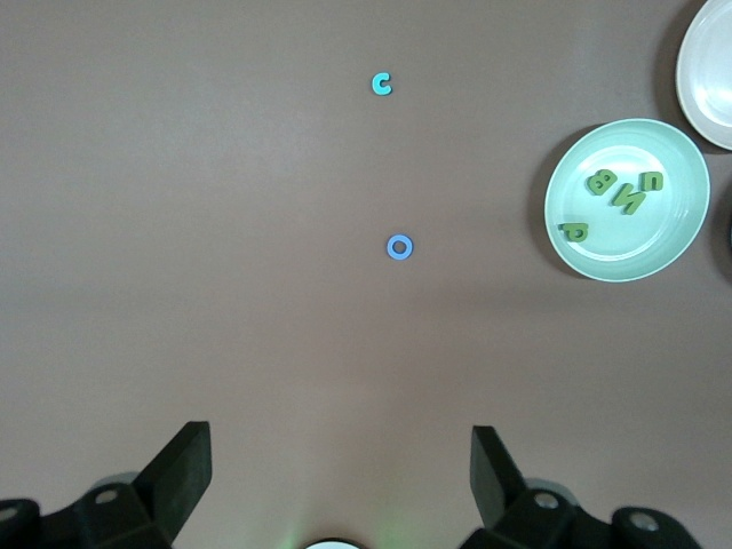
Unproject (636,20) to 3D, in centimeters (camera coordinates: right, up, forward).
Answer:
(31.1, 30.2, 51.2)

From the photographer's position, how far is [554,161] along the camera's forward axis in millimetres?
554

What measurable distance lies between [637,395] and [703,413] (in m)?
0.10

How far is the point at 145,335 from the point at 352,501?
39.8 centimetres

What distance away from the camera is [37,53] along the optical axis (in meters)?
0.54

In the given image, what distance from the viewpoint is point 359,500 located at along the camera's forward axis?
0.68 meters

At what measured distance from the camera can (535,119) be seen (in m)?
0.54

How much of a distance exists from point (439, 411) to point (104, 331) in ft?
1.62

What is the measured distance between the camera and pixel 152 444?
2.201 feet

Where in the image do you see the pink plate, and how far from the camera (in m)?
(711, 62), 0.517 m

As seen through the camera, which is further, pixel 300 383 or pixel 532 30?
pixel 300 383

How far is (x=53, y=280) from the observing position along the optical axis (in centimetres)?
61.3

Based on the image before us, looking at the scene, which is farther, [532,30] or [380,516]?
[380,516]

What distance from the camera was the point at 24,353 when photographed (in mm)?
641

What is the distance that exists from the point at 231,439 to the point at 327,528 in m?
0.21

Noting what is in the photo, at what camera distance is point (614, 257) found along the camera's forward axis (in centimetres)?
57.3

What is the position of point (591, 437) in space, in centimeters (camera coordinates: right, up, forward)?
(32.5, -23.2, 64.4)

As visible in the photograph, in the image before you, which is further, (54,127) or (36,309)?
(36,309)
